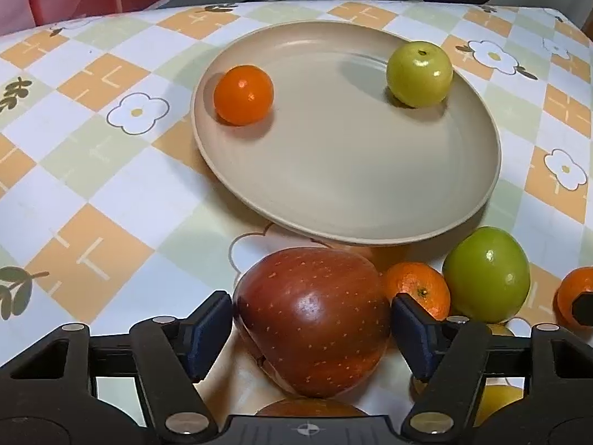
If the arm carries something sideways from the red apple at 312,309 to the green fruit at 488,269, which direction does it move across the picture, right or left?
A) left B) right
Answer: B)
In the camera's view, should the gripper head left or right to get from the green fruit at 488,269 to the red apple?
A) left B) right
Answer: A)
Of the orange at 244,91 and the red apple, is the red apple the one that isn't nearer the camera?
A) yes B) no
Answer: B)
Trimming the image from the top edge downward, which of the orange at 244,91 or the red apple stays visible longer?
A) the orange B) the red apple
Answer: B)
